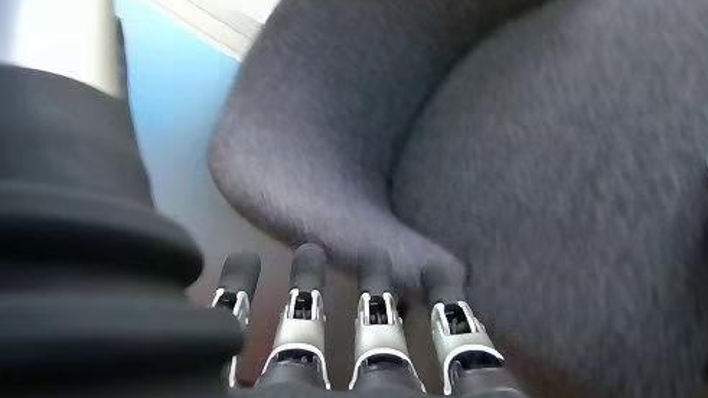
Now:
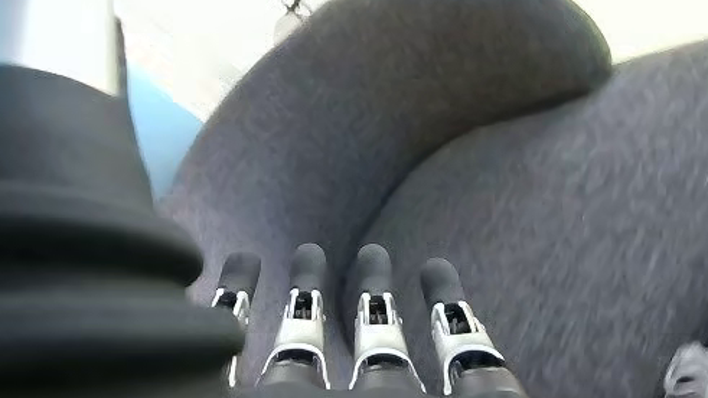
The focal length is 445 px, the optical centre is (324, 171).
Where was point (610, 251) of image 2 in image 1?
[651, 80]
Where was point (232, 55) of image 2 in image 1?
[243, 7]
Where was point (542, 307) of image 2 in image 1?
[592, 141]
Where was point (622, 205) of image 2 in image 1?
[659, 41]
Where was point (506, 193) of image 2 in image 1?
[545, 64]
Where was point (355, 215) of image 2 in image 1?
[394, 126]
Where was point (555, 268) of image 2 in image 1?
[601, 108]
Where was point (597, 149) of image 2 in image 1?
[631, 3]
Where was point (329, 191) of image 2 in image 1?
[367, 105]
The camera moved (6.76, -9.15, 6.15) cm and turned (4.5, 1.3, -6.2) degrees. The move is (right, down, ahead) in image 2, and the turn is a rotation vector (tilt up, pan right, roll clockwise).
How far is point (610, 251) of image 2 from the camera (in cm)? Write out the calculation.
Same point in image 1: (651, 80)
Lens distortion: too large to triangulate
Depth by eye: about 41.0 cm
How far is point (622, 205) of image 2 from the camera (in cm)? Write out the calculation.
Same point in image 1: (659, 41)
Lens distortion: too large to triangulate
Depth by eye: about 43.1 cm
